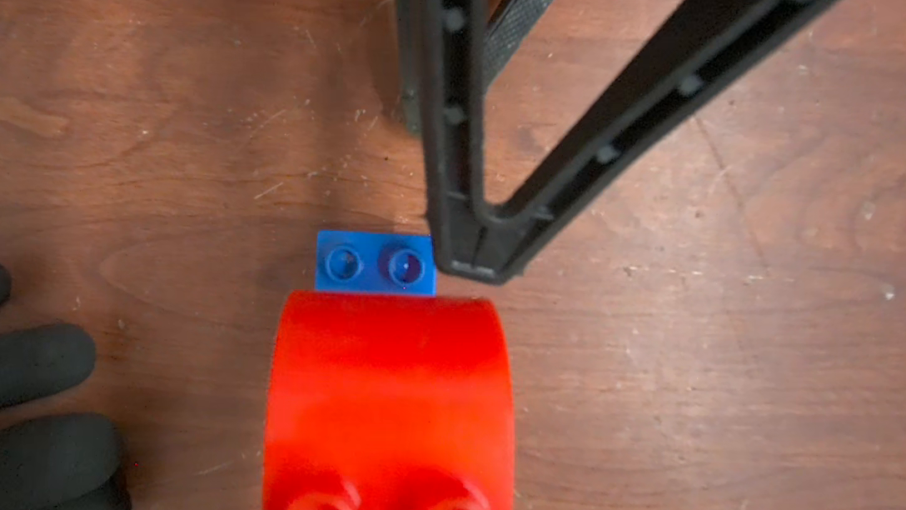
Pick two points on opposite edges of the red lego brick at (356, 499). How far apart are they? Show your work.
Actual span ≈ 3.4 cm
Edges: (262, 496), (513, 505)
Span in the image = √((513 - 262)² + (505 - 496)²) = 251 px
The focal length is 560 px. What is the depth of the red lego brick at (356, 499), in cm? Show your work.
Distance from the camera = focal length × actual span / span in the image = 560 × 3.4 / 251 = 7.6 cm
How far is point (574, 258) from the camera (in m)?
0.186
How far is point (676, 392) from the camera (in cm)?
18.5
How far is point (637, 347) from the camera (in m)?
0.185
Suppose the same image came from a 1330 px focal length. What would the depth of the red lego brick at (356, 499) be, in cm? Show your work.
Distance from the camera = focal length × actual span / span in the image = 1330 × 3.4 / 251 = 18.0 cm
